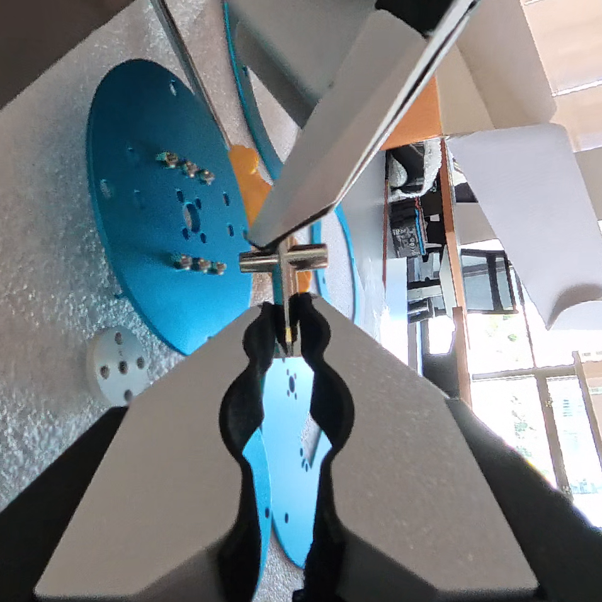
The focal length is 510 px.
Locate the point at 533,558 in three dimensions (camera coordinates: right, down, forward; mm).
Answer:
(31, 35, 65)

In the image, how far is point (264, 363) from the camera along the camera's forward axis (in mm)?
124

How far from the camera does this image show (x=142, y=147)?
5.07 inches

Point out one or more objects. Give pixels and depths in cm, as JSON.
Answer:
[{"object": "standoff", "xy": [310, 256], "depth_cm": 15.0}]

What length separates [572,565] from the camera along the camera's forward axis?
2.54 inches

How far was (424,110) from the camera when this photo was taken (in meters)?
0.401

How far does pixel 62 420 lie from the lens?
0.355ft

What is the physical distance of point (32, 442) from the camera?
100 millimetres

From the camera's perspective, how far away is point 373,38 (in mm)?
122

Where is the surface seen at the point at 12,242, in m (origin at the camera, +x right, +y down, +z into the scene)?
(-0.059, -0.011, 0.105)

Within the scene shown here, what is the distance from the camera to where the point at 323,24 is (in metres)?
0.134
